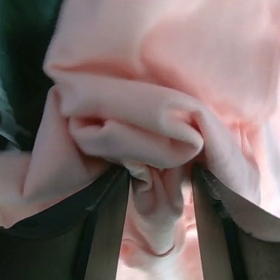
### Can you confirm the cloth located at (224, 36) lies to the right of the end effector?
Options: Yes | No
Yes

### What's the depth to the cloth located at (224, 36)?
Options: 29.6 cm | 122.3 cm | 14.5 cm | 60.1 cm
14.5 cm

